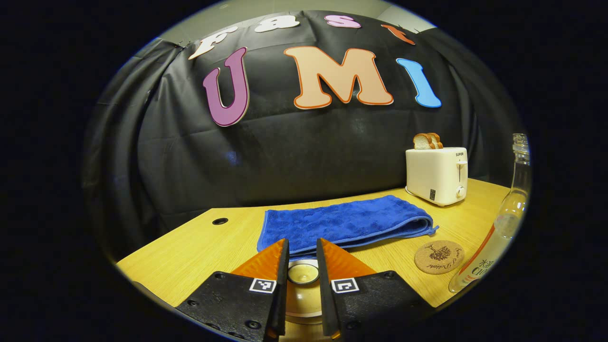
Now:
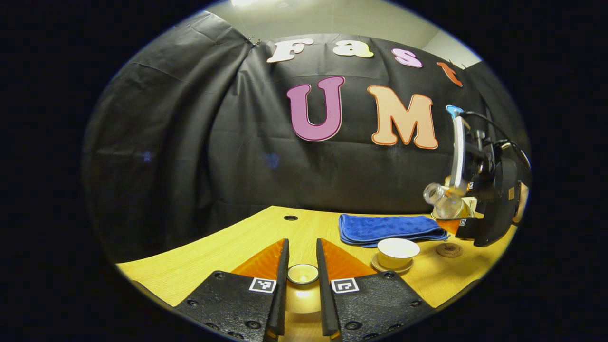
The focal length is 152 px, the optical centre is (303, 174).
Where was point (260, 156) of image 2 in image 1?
[184, 156]
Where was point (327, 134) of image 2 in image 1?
[239, 112]
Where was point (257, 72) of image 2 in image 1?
[179, 72]
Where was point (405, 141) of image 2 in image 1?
[344, 99]
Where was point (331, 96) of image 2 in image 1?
[235, 70]
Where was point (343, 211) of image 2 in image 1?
[286, 202]
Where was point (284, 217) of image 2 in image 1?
[213, 222]
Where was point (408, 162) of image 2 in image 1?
[355, 125]
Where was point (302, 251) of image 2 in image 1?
[202, 267]
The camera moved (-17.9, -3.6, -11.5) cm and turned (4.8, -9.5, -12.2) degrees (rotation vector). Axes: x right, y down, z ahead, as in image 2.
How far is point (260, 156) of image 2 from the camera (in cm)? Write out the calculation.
In image 1: (184, 156)
Lens distortion: too large to triangulate
Depth by eye ≈ 68.6 cm
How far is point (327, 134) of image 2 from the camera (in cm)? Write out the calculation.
In image 1: (239, 112)
Lens distortion: too large to triangulate
Depth by eye ≈ 57.9 cm
